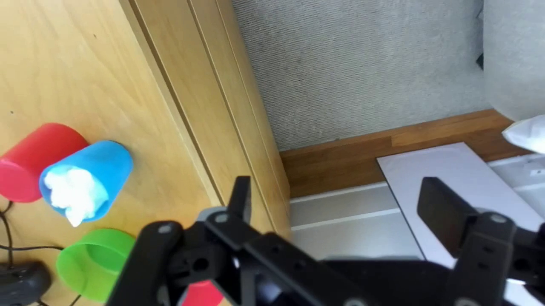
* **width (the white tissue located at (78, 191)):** 0.06 meters
